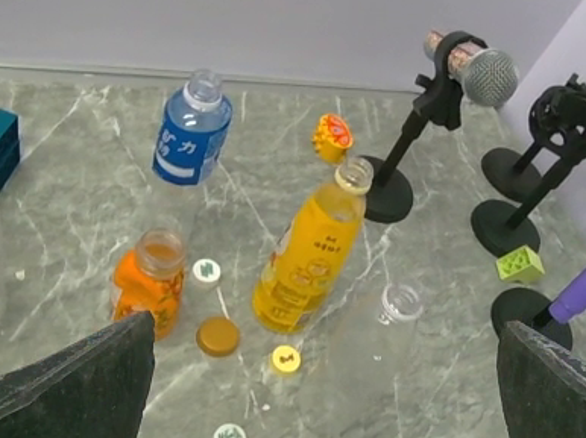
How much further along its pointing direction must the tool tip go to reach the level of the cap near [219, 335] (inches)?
8.9 in

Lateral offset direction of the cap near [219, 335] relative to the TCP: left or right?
left

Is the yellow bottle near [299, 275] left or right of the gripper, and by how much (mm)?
left by 43 mm

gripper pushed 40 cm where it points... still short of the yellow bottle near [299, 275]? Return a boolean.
false

